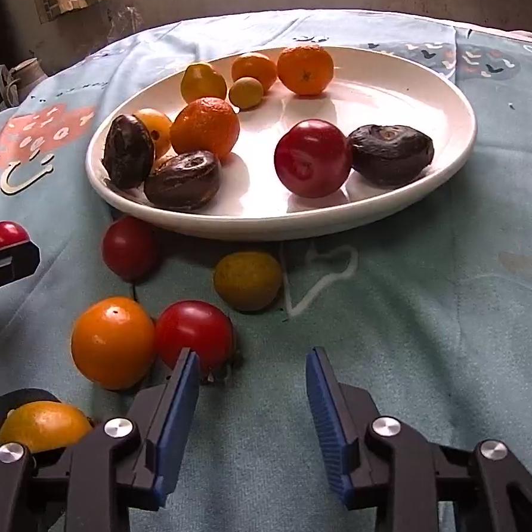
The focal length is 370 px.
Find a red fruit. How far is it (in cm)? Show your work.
Location: (312, 157)
Opposite edges: (287, 133), (341, 186)
Span in pixels = √((341 - 287)² + (186 - 133)²) = 76 px
Real span ≈ 3.6 cm
Distance from the camera = focal length × real span / span in pixels = 370 × 3.6 / 76 = 17.5 cm
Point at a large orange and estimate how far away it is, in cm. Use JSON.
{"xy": [305, 68], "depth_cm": 25.2}
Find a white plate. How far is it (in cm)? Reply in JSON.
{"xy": [375, 87], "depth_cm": 26.2}
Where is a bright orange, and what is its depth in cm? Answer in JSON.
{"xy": [113, 338], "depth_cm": 12.7}
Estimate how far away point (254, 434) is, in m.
0.120
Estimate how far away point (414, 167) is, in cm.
16.8
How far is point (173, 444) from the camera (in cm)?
8.1
